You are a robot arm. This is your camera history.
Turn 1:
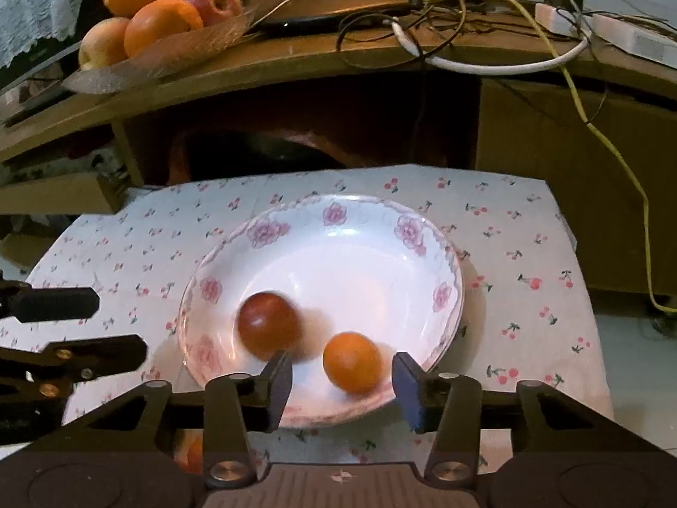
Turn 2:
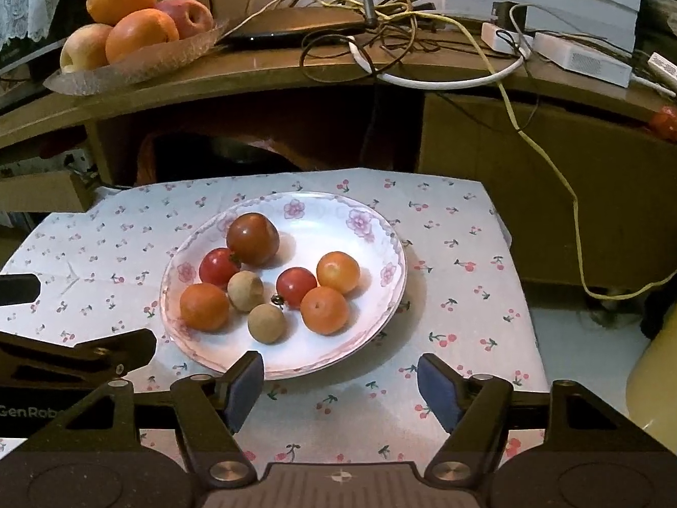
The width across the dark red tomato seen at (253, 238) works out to 3.6 cm.
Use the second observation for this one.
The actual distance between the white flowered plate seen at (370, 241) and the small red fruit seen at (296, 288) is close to 7.5 cm.
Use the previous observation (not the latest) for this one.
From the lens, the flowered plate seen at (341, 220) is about 28.9 cm away.
